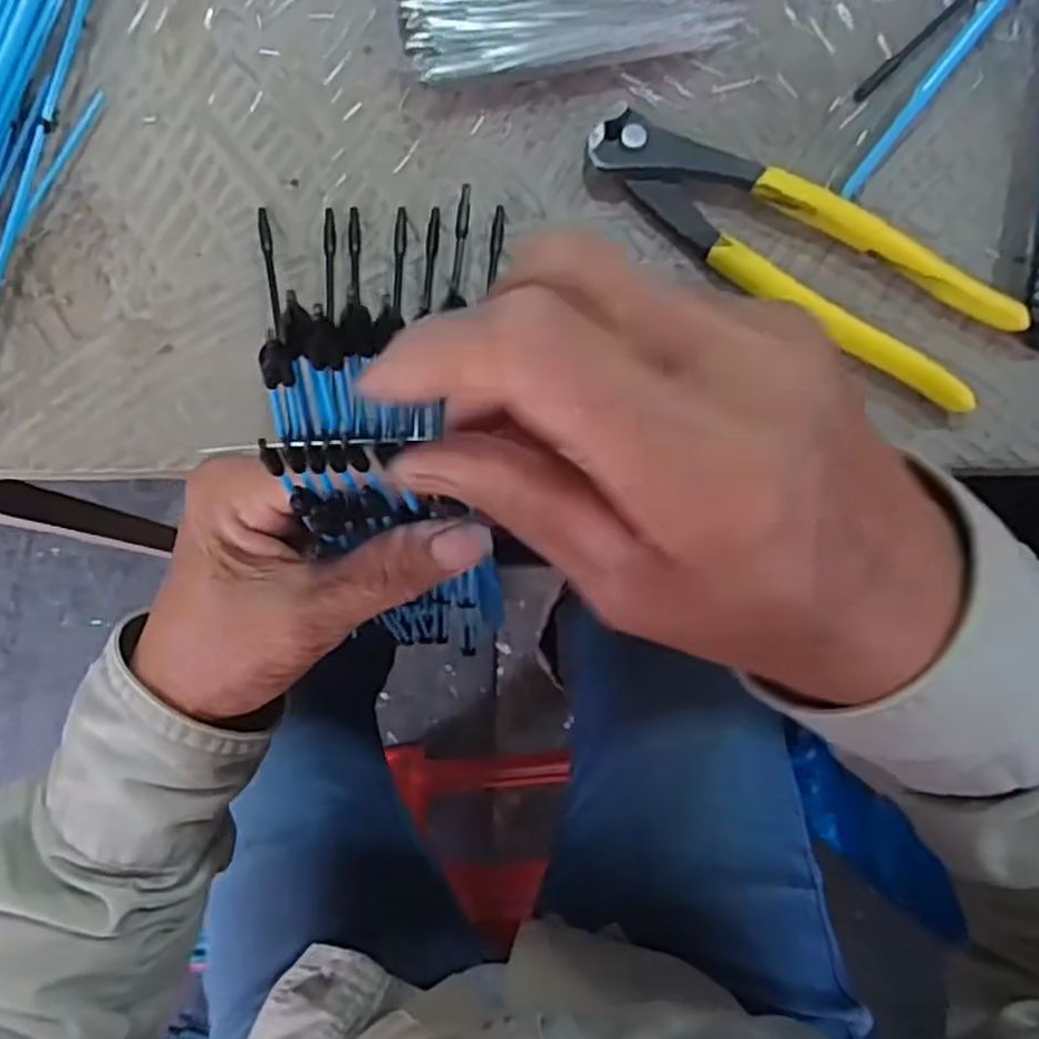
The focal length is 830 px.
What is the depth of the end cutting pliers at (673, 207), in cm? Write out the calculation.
Edge pixels: (586, 159), (974, 396)
Real size across the view ≈ 16.8 cm
Size in the image = sqrt((974 - 586)^2 + (396 - 159)^2) = 455 px
Depth = focal length * real size / size in the image = 830 * 16.8 / 455 = 30.6 cm
